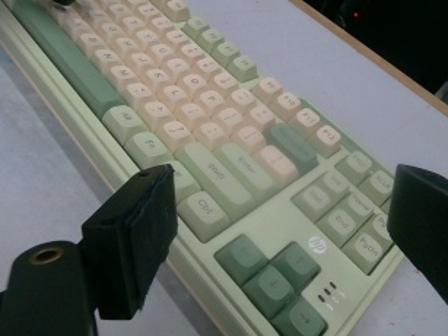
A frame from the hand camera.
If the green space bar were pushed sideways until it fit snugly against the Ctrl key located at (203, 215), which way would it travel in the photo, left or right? right
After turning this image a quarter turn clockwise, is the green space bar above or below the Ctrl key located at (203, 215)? above
